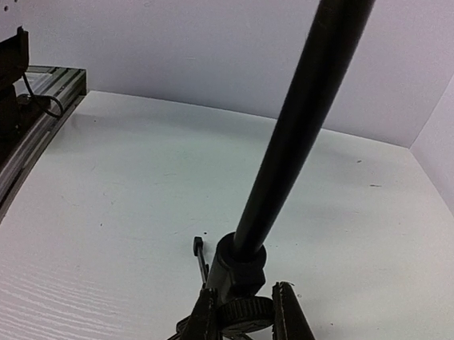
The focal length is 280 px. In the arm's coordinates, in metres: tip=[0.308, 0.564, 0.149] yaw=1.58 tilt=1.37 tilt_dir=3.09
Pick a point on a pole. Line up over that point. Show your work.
Pole: at (304, 112)
Spot straight below the gripper: (244, 299)
Gap right in the picture ≈ -0.005 m (measured parallel to the ground, though from here the point appears right of the landing spot)
Gap up in the picture ≈ 0.010 m
Picture right, in the arm's axes = (cos(yaw), sin(yaw)) = (cos(1.58), sin(1.58)) = (-0.009, 1.000)
Picture up, in the arm's axes = (-sin(yaw), cos(yaw)) = (-1.000, -0.009)
Move = gap right × picture right + gap up × picture up = -0.005 × (-0.009, 1.000) + 0.010 × (-1.000, -0.009) = (-0.010, -0.005) m
Target = tip + move = (0.308, 0.564) + (-0.010, -0.005) = (0.298, 0.559) m
Length of the move = √((-0.010)² + (-0.005)²) = 0.011 m
Lined up to begin with (within 0.02 m)? 0.011 < 0.02, so yes
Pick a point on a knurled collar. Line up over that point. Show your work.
Knurled collar: at (245, 314)
Spot straight below the gripper: (244, 299)
Gap right in the picture ≈ -0.001 m
Gap up in the picture ≈ -0.009 m
Picture right, in the arm's axes = (cos(yaw), sin(yaw)) = (cos(1.58), sin(1.58)) = (-0.009, 1.000)
Picture up, in the arm's axes = (-sin(yaw), cos(yaw)) = (-1.000, -0.009)
Move = gap right × picture right + gap up × picture up = -0.001 × (-0.009, 1.000) + (-0.009) × (-1.000, -0.009) = (0.009, -0.001) m
Target = tip + move = (0.308, 0.564) + (0.009, -0.001) = (0.317, 0.563) m
Length of the move = √(0.009² + (-0.001)²) = 0.009 m
Lined up to begin with (within 0.02 m)? 0.009 < 0.02, so yes
